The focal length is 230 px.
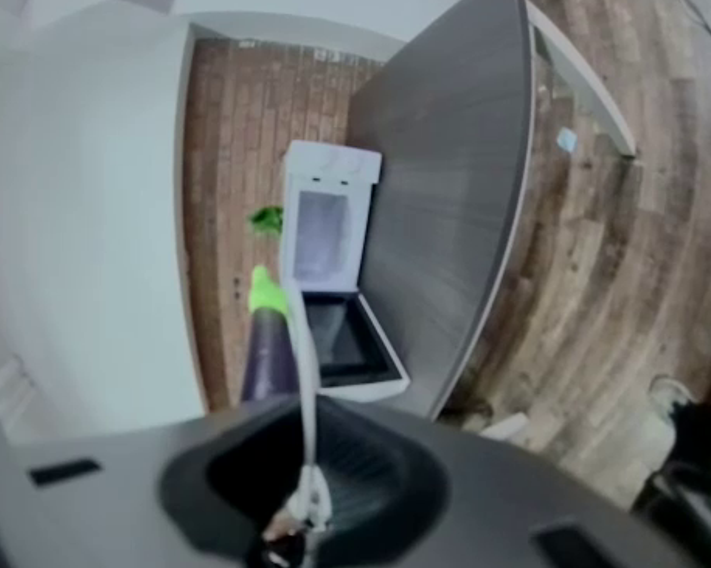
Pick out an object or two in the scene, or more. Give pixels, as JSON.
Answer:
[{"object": "eggplant", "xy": [267, 348]}, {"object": "plate", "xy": [309, 373]}]

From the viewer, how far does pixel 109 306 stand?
679mm

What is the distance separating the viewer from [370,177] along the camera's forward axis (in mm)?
597

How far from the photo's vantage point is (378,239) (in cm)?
63.6

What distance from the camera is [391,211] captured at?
22.32 inches

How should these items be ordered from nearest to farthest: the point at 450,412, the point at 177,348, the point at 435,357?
the point at 435,357 → the point at 177,348 → the point at 450,412

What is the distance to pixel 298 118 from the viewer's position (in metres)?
0.820

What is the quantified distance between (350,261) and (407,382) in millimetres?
384

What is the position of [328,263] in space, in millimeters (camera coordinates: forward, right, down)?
(880, -102, -80)

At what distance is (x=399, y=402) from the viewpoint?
1.632 ft

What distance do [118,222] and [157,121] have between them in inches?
16.38

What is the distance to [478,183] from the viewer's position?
12.83 inches

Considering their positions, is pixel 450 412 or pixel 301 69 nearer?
pixel 301 69

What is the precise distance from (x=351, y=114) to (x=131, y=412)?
6.446 ft

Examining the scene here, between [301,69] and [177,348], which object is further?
[177,348]

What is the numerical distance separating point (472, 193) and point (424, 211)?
12.2 cm

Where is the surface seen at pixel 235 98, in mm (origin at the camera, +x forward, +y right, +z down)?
(704, -448, -756)

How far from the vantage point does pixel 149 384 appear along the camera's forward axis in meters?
0.869
